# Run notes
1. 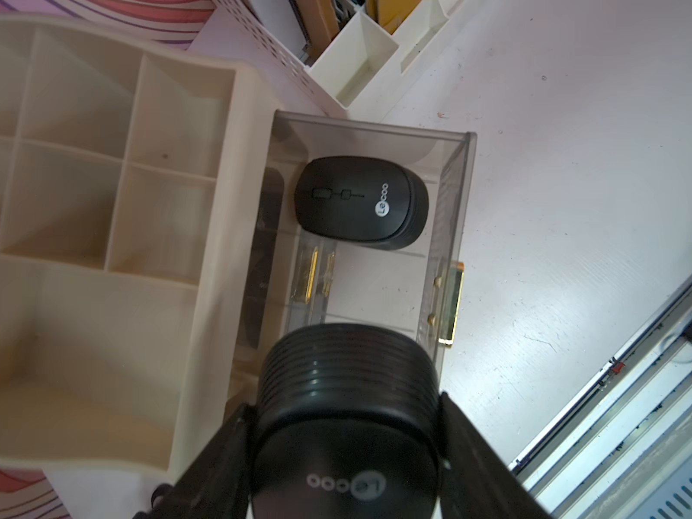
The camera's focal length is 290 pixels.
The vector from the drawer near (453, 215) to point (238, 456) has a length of 0.154 m.
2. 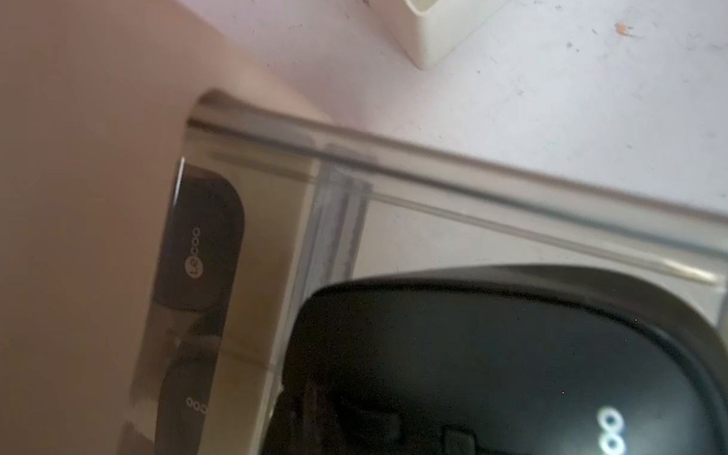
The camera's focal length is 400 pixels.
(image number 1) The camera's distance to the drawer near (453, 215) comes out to 0.175 m.
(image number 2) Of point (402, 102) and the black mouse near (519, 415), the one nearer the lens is the black mouse near (519, 415).
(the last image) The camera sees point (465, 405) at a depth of 0.092 m.
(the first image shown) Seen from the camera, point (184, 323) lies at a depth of 0.174 m.
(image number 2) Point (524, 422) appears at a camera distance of 0.090 m.
